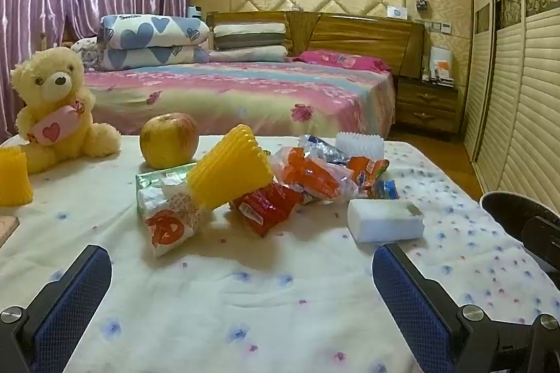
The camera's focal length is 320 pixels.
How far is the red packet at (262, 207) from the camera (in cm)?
34.4
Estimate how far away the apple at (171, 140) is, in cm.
46.9
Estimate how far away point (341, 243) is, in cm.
31.3
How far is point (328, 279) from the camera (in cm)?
26.4
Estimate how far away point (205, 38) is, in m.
2.05
